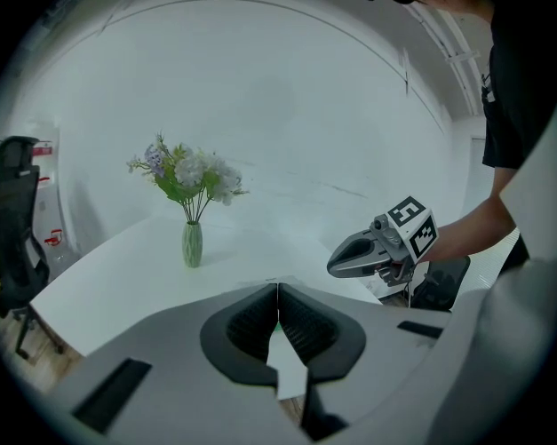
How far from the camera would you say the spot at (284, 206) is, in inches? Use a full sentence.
The spot at (284, 206) appears at a camera distance of 27.1 inches.
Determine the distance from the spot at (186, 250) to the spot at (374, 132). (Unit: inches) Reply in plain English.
Straight-line distance, the spot at (186, 250) to the spot at (374, 132): 44.4 inches.
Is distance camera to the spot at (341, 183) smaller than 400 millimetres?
no
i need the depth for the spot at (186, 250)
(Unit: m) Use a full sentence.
The spot at (186, 250) has a depth from the camera of 0.310 metres.
